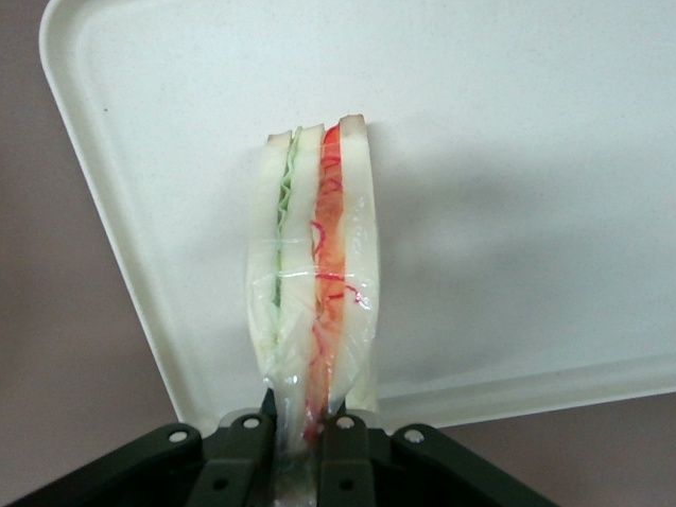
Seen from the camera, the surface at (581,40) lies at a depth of 19.4 cm.
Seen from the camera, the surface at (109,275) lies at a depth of 23.9 cm.
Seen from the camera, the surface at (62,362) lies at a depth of 25.7 cm.
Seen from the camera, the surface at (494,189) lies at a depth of 21.5 cm.
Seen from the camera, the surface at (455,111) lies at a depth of 20.4 cm.
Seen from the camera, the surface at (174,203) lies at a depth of 22.3 cm.
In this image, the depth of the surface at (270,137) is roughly 19.1 cm.
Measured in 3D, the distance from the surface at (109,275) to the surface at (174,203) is 6.2 cm.
